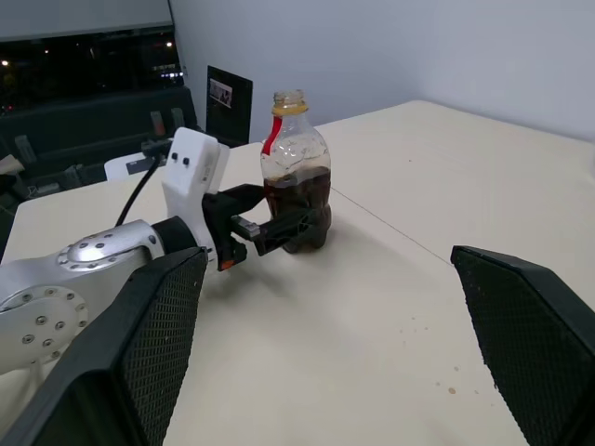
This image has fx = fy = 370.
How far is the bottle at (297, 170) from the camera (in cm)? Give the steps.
Physical size ≈ 6.5 cm
Opposite edges: (263, 175), (330, 166)
Apparent size = √((330 - 263)² + (175 - 166)²) = 68 px
Distance from the camera = focal length × physical size / apparent size = 370 × 6.5 / 68 = 35.4 cm
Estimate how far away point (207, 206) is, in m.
0.293
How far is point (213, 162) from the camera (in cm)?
27.6
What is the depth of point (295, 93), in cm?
33.2
